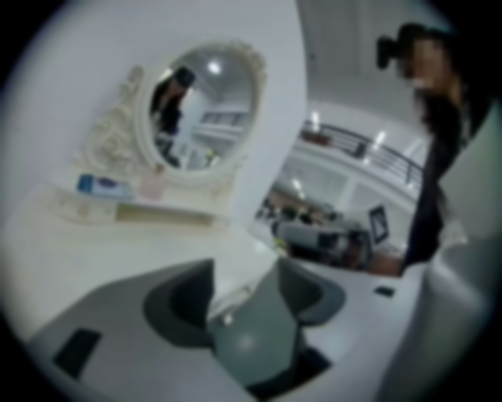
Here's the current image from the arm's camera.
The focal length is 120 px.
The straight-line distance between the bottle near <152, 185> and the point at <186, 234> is 0.207 m.
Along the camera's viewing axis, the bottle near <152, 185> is 0.286 m out.
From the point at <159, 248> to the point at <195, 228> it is 0.196 m.
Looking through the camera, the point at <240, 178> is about 0.713 m away.
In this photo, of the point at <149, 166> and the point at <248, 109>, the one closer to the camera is the point at <149, 166>.
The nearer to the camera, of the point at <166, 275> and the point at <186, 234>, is the point at <166, 275>.
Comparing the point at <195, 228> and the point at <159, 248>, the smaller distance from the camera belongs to the point at <159, 248>.
